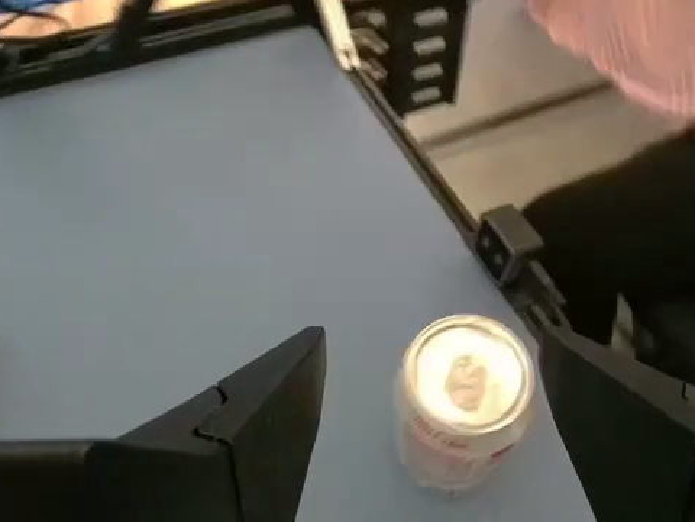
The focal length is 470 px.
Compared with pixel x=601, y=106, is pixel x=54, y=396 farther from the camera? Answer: nope
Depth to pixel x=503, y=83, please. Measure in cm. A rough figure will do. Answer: approx. 173 cm
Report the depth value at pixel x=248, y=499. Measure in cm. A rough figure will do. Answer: approx. 7 cm
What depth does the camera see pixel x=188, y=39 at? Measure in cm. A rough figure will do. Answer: approx. 54 cm
